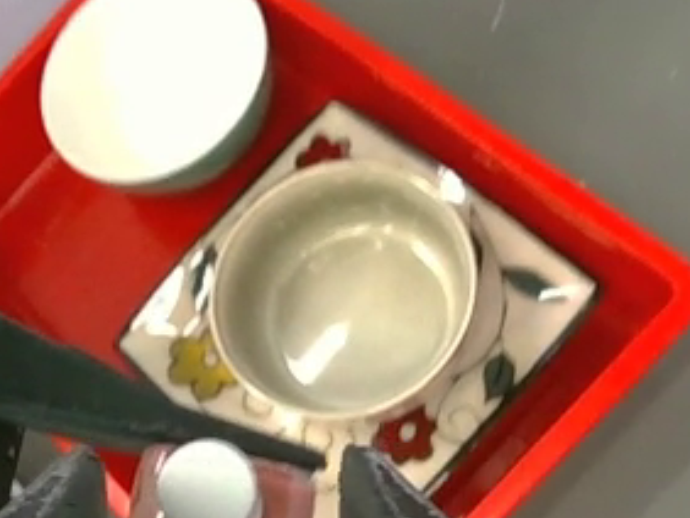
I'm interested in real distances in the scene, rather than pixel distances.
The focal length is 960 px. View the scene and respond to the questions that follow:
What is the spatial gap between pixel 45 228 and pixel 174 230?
0.104m

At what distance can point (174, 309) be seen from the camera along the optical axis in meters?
0.590

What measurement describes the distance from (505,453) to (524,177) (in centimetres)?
14.8

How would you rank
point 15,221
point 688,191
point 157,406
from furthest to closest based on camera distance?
point 15,221
point 688,191
point 157,406

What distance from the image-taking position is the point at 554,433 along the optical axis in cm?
46.5

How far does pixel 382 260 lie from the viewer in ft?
1.852

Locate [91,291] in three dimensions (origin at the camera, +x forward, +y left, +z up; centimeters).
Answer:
(64.1, 17.3, -2.2)

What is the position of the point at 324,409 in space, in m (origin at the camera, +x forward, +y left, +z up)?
(0.512, 0.012, -0.081)

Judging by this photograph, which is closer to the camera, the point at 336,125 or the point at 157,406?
the point at 157,406

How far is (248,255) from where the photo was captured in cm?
54.6

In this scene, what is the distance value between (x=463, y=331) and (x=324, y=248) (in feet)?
0.387

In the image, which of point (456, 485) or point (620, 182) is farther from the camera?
point (620, 182)

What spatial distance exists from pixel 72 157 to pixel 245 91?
118 millimetres

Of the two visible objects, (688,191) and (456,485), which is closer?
(456,485)

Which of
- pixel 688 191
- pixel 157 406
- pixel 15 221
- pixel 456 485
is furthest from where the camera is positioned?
pixel 15 221

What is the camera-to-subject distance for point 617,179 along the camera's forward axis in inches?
23.17

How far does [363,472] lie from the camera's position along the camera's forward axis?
128 millimetres

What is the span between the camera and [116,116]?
1.996ft

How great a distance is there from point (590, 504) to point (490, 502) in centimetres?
9.1

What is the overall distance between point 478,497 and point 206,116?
10.82 inches

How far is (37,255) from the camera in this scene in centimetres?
66.4

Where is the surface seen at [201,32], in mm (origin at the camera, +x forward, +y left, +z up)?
(611, 91, 142)

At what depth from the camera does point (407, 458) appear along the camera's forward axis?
1.714 feet
